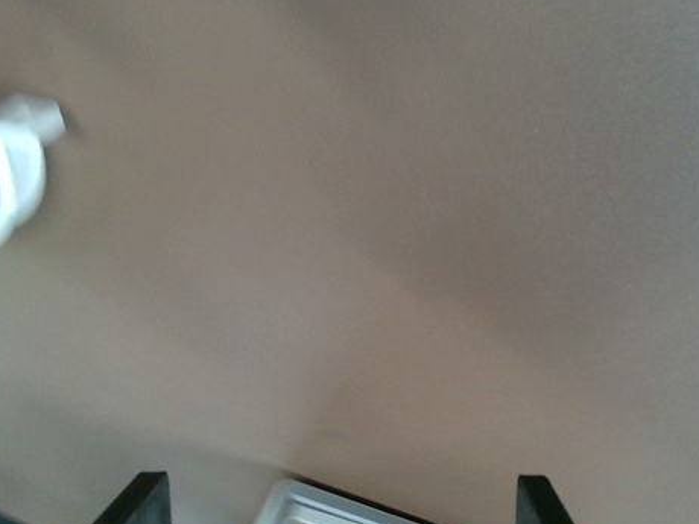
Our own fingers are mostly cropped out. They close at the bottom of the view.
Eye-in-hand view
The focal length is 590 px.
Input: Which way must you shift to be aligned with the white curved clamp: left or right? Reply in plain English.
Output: Relative to the end effector, the white curved clamp falls on the left.
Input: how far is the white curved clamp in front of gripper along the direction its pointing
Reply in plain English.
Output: In the gripper's forward direction, the gap from the tips to the white curved clamp measures 10.8 cm.
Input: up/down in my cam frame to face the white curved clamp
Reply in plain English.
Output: For pointing at the white curved clamp, the required shift in the wrist image is up.
